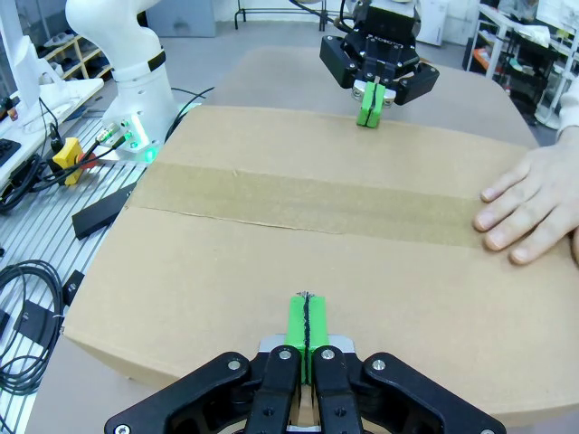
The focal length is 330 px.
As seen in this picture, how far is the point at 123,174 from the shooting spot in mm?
622

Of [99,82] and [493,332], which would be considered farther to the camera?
[99,82]

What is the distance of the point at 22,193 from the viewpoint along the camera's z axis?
540 millimetres

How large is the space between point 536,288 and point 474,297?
48 mm

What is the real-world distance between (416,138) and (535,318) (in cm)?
17.9

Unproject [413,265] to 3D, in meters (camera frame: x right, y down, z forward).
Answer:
(0.072, 0.024, 0.182)

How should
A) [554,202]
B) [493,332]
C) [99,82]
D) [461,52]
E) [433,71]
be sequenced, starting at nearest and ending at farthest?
[493,332] < [554,202] < [433,71] < [99,82] < [461,52]

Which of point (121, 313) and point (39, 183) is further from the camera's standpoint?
point (39, 183)

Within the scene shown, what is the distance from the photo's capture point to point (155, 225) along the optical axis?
206 millimetres

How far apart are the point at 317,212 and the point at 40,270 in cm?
51.0

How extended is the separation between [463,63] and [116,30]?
11.100ft

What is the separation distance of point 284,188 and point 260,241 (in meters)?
0.048

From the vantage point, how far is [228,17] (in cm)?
346.8

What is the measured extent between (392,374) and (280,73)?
0.591 m

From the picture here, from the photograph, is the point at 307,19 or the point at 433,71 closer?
the point at 433,71

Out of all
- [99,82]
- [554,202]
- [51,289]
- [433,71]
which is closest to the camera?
[554,202]

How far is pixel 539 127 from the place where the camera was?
2.064 metres

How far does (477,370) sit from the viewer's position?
0.431 feet

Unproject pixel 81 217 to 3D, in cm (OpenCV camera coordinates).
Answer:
(-38.8, -1.3, 52.9)

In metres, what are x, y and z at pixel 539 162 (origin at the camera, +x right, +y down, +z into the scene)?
(0.201, -0.050, 0.208)

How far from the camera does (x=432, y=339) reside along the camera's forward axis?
5.70 inches

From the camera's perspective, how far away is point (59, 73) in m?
1.971

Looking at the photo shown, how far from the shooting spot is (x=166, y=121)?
2.124 feet
